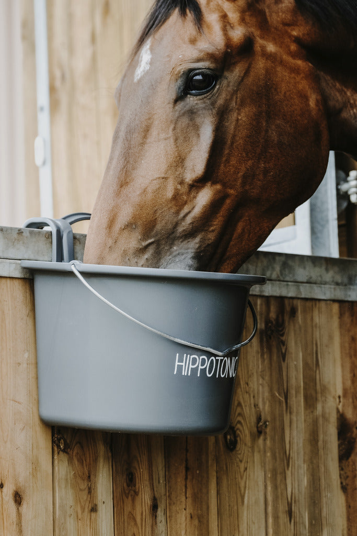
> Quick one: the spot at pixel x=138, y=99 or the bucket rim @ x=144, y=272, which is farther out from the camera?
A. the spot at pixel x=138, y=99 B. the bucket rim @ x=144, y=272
A
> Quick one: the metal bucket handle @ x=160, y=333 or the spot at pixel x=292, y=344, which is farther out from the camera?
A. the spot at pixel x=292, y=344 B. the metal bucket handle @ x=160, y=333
A
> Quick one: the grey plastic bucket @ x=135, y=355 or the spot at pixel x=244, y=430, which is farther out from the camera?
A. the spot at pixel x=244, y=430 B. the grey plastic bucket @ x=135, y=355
A
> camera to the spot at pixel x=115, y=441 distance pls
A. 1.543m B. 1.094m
A
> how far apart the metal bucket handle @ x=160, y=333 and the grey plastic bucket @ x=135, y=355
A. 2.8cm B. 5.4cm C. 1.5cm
B
